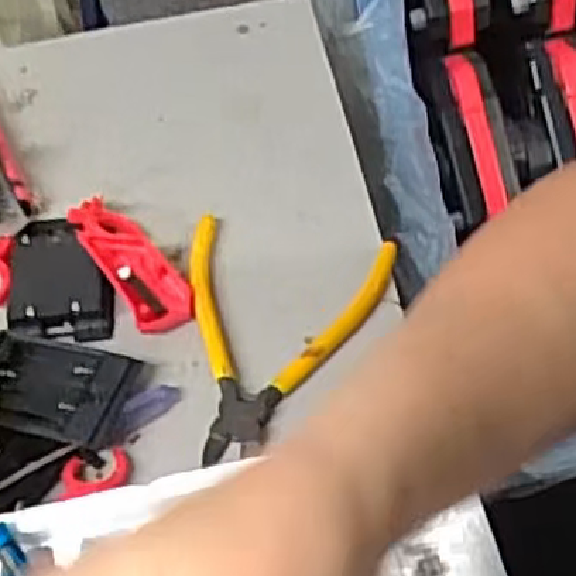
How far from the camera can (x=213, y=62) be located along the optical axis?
0.63 metres

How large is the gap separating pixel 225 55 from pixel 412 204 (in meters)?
0.15

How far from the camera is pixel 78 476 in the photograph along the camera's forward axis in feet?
1.51

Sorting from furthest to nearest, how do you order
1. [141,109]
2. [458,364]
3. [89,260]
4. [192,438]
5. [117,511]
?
[141,109] → [89,260] → [192,438] → [117,511] → [458,364]

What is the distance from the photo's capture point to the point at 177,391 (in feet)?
1.60

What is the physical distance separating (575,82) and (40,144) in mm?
382

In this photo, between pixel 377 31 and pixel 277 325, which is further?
pixel 377 31

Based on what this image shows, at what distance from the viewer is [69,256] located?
1.712ft

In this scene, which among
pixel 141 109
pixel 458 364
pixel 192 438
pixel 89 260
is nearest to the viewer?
pixel 458 364

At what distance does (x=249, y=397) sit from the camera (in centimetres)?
47.7

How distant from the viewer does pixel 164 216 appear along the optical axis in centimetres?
55.8

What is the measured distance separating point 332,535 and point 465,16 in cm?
55.7

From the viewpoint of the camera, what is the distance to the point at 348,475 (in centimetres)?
23.6

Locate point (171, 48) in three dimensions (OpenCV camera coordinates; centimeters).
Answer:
(-7.3, -15.2, 64.3)

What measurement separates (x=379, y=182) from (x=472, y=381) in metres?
0.39

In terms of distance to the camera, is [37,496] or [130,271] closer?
[37,496]

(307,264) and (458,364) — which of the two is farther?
(307,264)

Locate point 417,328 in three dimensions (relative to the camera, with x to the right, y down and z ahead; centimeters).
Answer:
(3.9, 1.2, 29.3)

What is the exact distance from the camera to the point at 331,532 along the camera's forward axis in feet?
0.73

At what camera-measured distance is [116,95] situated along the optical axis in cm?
62.3

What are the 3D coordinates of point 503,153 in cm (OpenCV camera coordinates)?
(15.6, -9.8, 70.7)

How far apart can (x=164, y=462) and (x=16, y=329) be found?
107 mm

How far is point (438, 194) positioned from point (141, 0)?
1.22 metres
